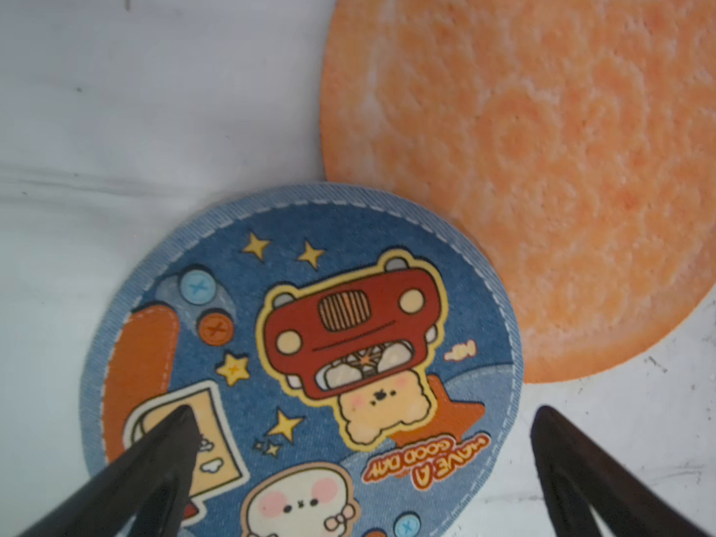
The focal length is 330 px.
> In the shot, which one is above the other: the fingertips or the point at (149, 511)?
The fingertips.
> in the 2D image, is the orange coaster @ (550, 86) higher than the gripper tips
Yes.
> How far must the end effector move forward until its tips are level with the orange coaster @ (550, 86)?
8.0 centimetres.
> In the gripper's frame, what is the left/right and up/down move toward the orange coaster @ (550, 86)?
7.0 centimetres right, 7.9 centimetres up.
